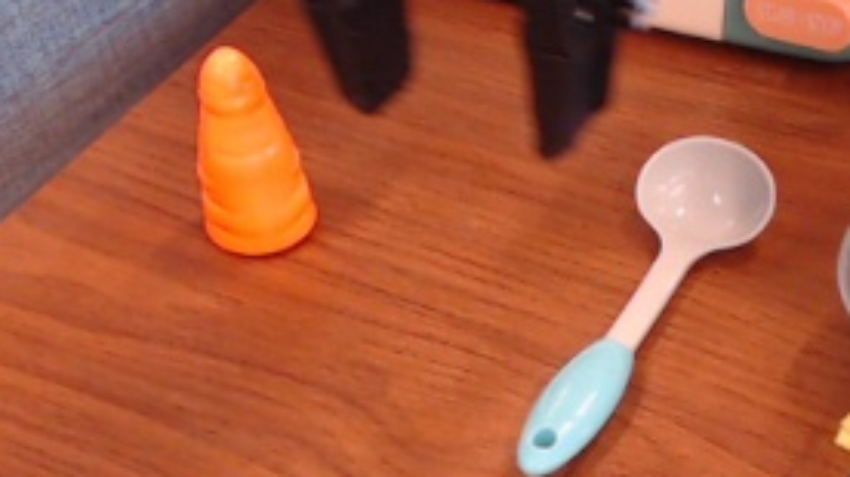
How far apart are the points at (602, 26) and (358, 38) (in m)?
0.068
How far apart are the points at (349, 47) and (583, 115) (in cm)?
6.4
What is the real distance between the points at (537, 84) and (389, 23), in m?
0.057
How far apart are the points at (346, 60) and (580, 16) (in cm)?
7.3
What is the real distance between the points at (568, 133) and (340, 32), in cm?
6.4
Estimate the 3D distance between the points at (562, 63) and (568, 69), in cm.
0.2
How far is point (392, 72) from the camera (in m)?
0.490
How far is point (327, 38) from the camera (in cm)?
46.9
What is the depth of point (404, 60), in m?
0.493
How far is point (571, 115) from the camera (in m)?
0.452
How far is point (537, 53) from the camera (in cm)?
44.2
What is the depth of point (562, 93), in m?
0.448
